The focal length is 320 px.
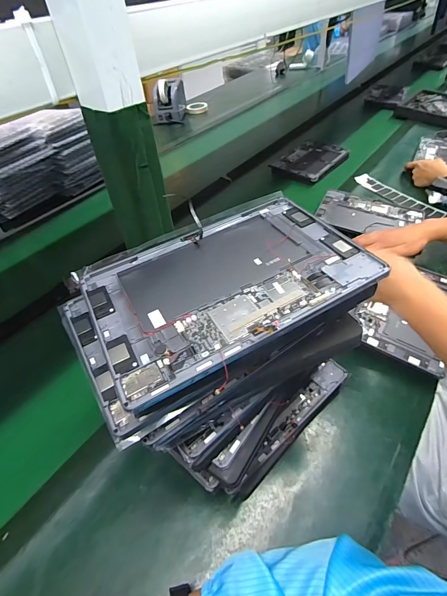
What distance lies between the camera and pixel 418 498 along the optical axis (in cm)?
58.0

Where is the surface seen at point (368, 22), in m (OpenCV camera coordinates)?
(0.550, -1.046, 1.220)

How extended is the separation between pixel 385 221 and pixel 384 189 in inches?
7.46

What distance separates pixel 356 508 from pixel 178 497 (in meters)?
0.23

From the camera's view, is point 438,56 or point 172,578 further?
point 438,56

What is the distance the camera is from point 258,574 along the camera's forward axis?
32.1 centimetres

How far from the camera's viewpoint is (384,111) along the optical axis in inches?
52.50

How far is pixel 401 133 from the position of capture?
120.7cm

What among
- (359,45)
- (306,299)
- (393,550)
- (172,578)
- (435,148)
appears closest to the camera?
(306,299)

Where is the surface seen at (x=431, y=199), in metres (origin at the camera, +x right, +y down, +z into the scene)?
(0.597, -0.283, 0.922)

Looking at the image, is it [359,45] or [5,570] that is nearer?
[5,570]

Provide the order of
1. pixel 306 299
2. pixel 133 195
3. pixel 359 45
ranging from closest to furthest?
pixel 306 299
pixel 133 195
pixel 359 45

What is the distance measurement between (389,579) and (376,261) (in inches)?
11.52

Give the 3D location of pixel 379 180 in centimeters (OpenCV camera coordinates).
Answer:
(47.0, -35.4, 97.2)

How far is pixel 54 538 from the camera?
15.63 inches

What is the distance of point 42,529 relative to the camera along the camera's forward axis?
0.41m

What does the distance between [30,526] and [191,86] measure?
101.57 inches

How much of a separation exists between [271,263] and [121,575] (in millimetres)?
402

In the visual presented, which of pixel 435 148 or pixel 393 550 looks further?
pixel 435 148

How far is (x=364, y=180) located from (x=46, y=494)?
1047mm

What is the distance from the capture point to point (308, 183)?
96.3 cm

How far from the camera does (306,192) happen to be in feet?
3.17

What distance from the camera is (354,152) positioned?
1.10 m
